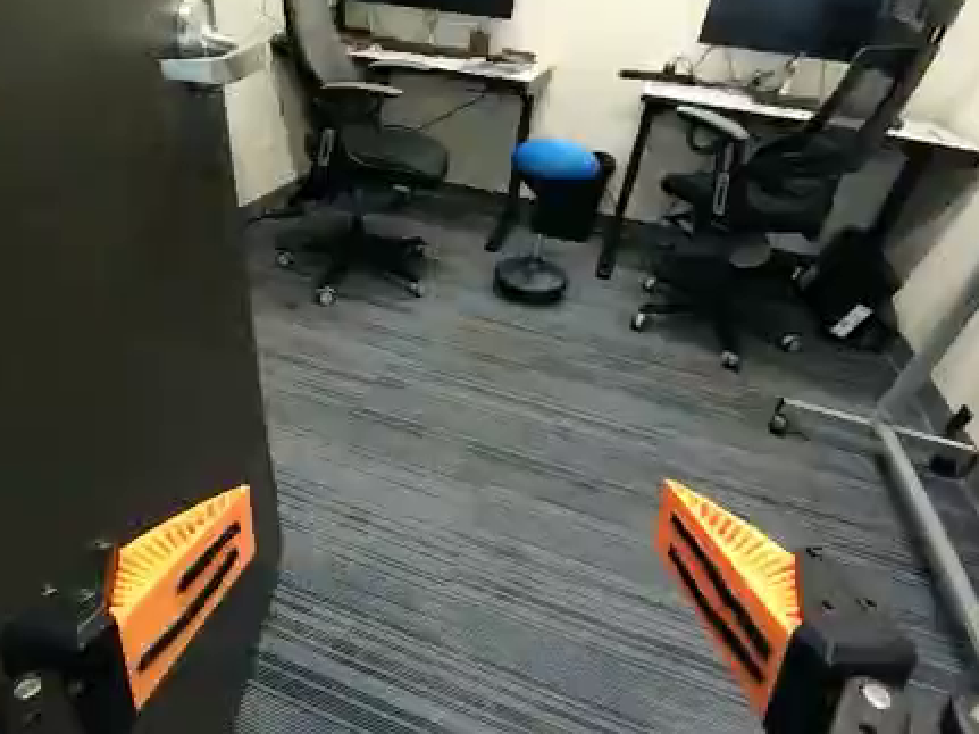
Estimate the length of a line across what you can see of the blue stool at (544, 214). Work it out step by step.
Physical size ≈ 62.0 cm
Edge pixels: (515, 298), (571, 142)
Size in the image = √((571 - 515)² + (298 - 142)²) = 166 px
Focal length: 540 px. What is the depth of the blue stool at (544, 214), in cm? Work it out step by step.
Depth = focal length · physical size / size in the image = 540 · 62.0 / 166 = 201.7 cm
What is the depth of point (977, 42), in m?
2.08
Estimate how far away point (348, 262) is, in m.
2.29
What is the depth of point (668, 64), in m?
2.37
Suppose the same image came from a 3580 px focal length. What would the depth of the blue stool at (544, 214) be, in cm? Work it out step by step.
Depth = focal length · physical size / size in the image = 3580 · 62.0 / 166 = 1337.1 cm
